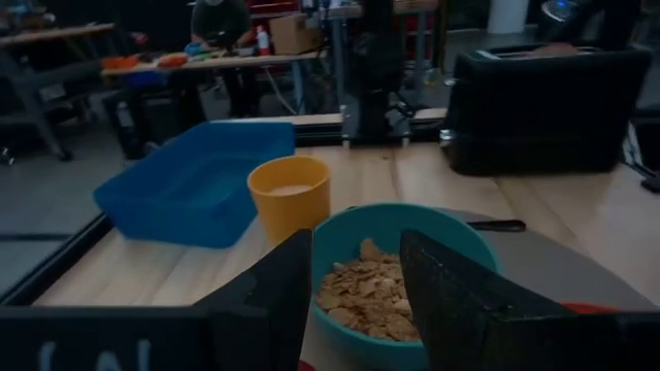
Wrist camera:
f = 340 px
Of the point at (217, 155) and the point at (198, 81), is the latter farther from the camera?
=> Yes
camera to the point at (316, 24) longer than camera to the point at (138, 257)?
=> Yes
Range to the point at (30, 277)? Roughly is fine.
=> 352 millimetres
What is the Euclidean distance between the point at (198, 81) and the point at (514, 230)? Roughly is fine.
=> 3145 millimetres
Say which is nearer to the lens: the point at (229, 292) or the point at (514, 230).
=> The point at (229, 292)
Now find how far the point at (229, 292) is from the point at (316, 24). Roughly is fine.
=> 2742 millimetres
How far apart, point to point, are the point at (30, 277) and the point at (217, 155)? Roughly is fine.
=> 333 millimetres
